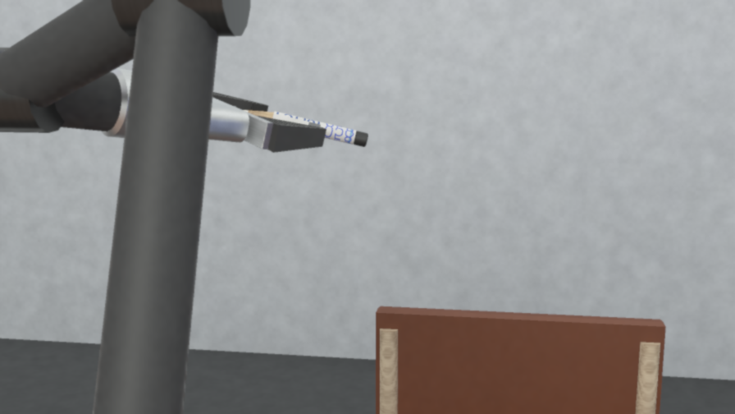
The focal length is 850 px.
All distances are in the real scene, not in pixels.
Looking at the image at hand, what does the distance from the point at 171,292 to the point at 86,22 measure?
0.169 m

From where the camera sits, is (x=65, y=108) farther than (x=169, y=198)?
Yes

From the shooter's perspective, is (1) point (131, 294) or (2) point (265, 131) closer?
(1) point (131, 294)

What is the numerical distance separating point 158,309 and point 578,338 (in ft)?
3.091

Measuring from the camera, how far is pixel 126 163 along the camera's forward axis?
42.9 centimetres

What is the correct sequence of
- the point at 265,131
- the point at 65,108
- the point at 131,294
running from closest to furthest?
the point at 131,294 → the point at 65,108 → the point at 265,131

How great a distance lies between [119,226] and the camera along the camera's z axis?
1.388 ft

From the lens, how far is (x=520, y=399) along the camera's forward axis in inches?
50.42

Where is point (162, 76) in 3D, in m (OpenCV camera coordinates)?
(-0.103, -0.066, 0.431)

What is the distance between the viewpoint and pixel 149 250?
0.414 meters

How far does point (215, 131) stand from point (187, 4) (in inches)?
7.37

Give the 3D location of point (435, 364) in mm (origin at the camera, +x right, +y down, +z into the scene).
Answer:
(102, 237, 1290)

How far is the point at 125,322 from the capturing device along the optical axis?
0.408 meters

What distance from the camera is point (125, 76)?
1.959 feet

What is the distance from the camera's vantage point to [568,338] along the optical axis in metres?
1.249

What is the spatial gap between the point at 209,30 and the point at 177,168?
7.8cm

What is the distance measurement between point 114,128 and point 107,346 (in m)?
0.231

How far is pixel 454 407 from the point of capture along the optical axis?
1.300m

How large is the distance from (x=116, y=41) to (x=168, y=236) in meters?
0.129

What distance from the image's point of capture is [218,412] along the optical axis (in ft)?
9.394

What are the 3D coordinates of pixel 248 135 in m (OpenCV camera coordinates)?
(-0.090, -0.054, 0.644)

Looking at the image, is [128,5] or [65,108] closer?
[128,5]

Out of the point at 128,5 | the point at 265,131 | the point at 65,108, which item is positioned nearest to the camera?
the point at 128,5
